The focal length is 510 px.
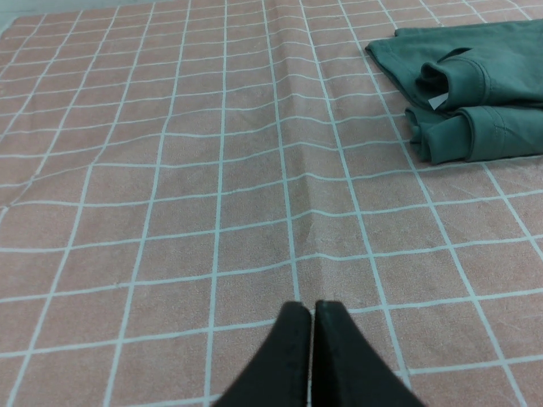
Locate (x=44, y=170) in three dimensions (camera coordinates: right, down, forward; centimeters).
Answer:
(-17.7, -2.6, 41.2)

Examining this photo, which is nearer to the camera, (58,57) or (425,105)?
(425,105)

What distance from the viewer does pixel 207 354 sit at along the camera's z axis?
261 mm

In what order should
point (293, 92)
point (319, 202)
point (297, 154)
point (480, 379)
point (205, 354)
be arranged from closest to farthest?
point (480, 379)
point (205, 354)
point (319, 202)
point (297, 154)
point (293, 92)

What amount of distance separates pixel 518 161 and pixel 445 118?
6.0 cm

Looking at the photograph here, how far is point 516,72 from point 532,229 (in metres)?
0.137

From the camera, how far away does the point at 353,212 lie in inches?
13.03

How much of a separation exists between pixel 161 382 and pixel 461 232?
0.624 ft

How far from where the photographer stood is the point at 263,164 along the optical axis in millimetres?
383

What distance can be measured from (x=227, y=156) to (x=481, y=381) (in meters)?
0.245

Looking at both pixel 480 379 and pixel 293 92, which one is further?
pixel 293 92

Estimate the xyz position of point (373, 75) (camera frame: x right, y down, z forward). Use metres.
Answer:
(0.095, -0.120, 0.474)

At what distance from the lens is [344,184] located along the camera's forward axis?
0.356 m

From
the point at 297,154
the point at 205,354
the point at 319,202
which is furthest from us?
the point at 297,154

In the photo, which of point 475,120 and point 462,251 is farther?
point 475,120

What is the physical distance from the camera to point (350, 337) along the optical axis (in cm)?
9.5

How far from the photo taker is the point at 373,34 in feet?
1.794

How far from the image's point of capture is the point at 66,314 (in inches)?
11.59

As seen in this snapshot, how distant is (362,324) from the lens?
0.861ft

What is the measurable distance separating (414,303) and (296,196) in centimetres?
11.4

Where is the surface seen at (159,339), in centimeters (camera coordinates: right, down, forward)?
(-5.9, 7.2, 27.3)

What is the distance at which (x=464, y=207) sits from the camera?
1.060 feet

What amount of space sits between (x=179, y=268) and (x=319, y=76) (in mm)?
257
